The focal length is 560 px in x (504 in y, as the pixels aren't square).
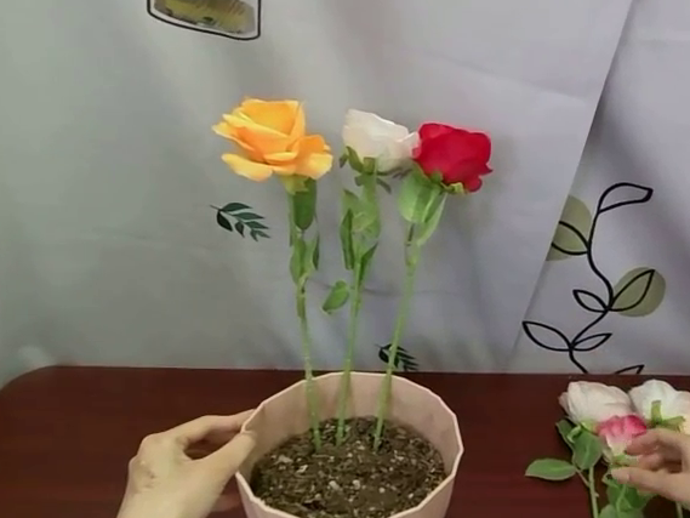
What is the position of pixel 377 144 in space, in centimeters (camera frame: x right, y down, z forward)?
(2.7, -10.6, 47.1)

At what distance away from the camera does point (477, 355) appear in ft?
2.342

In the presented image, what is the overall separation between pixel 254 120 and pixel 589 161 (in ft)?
1.227

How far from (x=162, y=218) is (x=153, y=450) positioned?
0.321 meters

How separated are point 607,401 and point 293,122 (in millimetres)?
473

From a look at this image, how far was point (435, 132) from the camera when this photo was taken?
1.540 ft

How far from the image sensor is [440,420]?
1.541 ft

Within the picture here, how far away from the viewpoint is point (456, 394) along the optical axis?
2.284ft

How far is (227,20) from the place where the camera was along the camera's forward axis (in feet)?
1.758

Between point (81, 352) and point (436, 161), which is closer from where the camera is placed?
point (436, 161)

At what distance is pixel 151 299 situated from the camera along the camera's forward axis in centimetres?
68.2

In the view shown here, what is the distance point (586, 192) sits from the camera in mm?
606

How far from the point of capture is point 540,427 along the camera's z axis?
0.626 meters

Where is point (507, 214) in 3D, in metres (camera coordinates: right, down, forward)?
(0.172, -0.053, 0.574)

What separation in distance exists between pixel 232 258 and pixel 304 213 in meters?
0.214

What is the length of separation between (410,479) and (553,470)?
0.205m

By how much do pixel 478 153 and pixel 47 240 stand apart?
490 millimetres

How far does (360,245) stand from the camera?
0.501 metres

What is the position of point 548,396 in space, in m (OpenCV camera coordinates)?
(0.258, 0.196, 0.682)
